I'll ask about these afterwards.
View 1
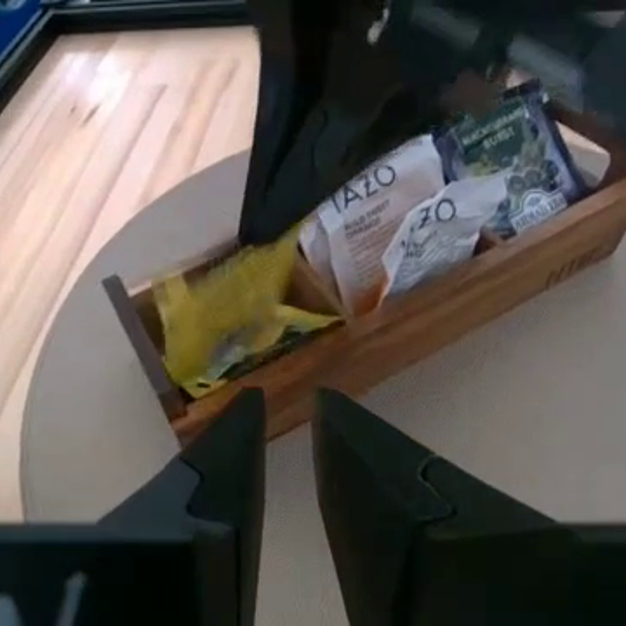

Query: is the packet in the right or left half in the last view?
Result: Right.
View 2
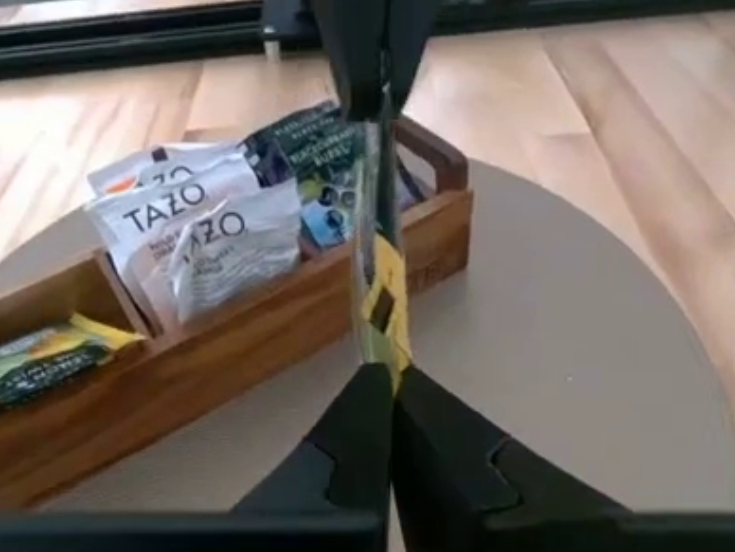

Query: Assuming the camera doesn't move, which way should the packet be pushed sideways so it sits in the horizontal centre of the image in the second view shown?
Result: Right.
